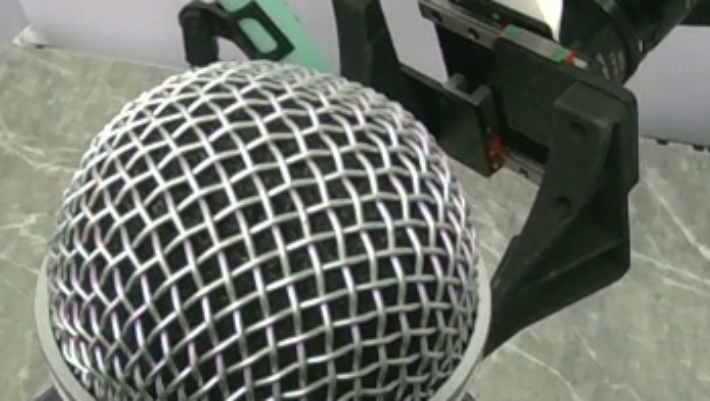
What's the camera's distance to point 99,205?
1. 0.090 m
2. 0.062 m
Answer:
1.
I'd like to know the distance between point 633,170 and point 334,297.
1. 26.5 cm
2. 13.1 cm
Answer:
1.
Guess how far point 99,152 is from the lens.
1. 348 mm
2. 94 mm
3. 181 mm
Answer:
2.
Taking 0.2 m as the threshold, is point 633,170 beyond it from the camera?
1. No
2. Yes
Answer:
2.
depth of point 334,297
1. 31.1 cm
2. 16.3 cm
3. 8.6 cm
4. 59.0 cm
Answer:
3.
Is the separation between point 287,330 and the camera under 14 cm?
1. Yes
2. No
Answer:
1.
